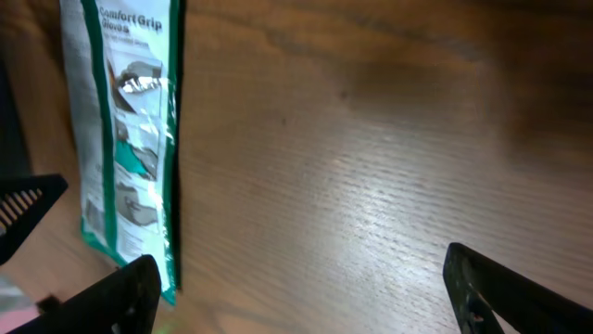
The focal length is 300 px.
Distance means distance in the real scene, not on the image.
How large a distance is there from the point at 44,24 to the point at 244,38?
227 mm

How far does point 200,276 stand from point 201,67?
0.554ft

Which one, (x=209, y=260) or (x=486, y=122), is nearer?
(x=486, y=122)

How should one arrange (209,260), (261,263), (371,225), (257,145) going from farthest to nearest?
1. (209,260)
2. (261,263)
3. (257,145)
4. (371,225)

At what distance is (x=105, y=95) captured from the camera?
22.1cm

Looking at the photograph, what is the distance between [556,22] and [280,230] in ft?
0.540

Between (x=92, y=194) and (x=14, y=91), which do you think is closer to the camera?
(x=92, y=194)

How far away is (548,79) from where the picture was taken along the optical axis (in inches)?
4.36

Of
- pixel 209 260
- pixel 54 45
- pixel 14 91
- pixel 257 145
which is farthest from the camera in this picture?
pixel 14 91

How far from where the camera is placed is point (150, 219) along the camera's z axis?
9.04 inches

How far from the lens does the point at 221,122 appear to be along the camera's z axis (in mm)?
195

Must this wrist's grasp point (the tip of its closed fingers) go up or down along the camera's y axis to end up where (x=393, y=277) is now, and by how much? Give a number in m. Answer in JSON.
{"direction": "down", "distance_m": 0.027}

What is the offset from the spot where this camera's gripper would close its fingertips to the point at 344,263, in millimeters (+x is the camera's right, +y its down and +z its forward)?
(30, 23, 84)

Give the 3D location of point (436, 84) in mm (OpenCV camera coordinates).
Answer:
(62, -35, 129)

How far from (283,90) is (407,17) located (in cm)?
7.1

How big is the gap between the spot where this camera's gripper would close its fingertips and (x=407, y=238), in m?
0.084

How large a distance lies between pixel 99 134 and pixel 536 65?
28.2 centimetres

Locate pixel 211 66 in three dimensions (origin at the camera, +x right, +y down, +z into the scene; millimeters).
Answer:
(-51, -62, 187)

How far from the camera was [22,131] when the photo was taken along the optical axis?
1.155ft

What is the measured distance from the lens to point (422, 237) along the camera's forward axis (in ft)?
0.495

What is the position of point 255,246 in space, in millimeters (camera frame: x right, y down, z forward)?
(-27, 56, 211)

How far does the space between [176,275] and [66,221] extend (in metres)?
0.195

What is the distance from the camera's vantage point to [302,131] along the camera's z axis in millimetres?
168

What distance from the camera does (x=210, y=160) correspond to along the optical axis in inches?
8.25

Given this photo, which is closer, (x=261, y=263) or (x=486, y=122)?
(x=486, y=122)

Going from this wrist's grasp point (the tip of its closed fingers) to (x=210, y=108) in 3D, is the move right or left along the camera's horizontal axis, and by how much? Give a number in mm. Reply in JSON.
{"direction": "left", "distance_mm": 54}

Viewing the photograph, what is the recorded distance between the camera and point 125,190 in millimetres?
237
